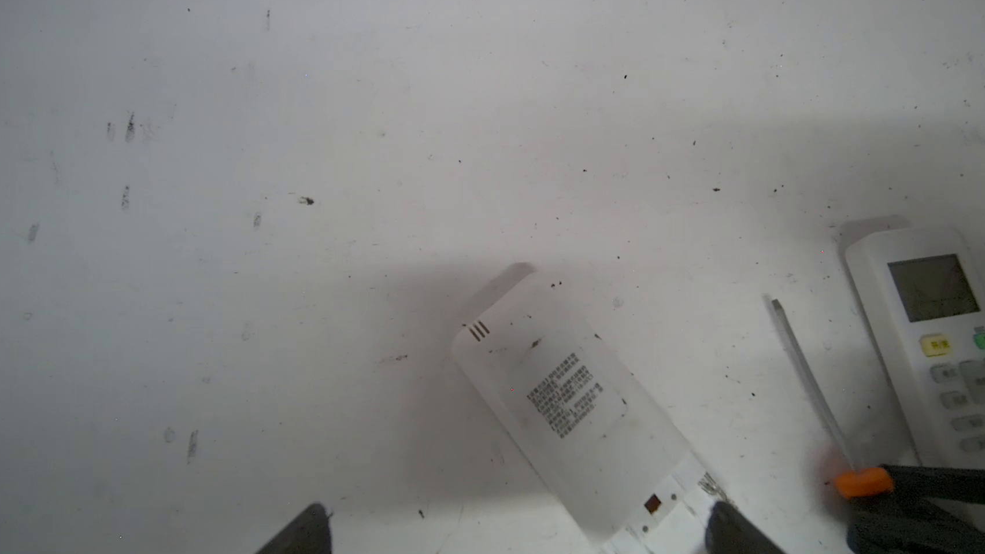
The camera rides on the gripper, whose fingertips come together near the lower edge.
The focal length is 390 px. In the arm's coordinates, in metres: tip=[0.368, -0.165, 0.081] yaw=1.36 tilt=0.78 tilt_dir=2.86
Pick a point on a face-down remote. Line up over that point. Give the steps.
Face-down remote: pixel (577, 416)
Where the gripper would land: (500, 485)
Offset right in the image ≈ 0.029 m
Offset up in the image ≈ 0.025 m
Image right, in the arm's axes = (cos(yaw), sin(yaw)) = (cos(1.36), sin(1.36)) = (0.209, 0.978)
Image up, in the arm's axes = (-sin(yaw), cos(yaw)) = (-0.978, 0.209)
Move = offset right × image right + offset up × image up = 0.029 × (0.209, 0.978) + 0.025 × (-0.978, 0.209) = (-0.018, 0.034) m
New position = tip + move = (0.368, -0.165) + (-0.018, 0.034) = (0.350, -0.131) m
Distance to move = √((-0.018)² + 0.034²) = 0.038 m
Already lined up (within 0.02 m)? 0.038 ≥ 0.02, so no
